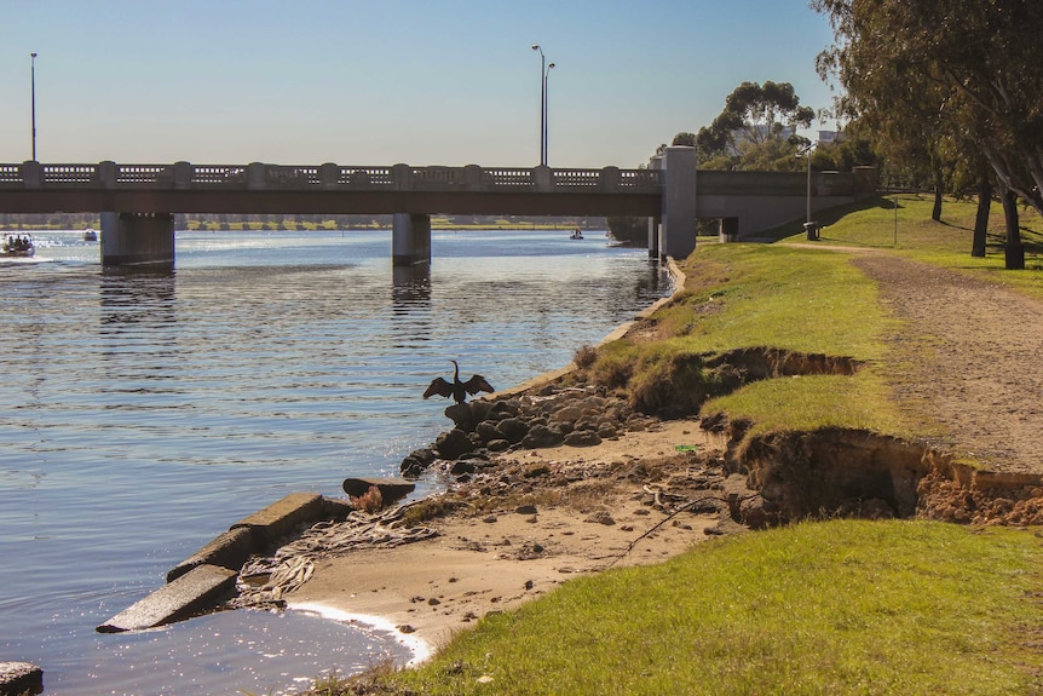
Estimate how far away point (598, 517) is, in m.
13.289
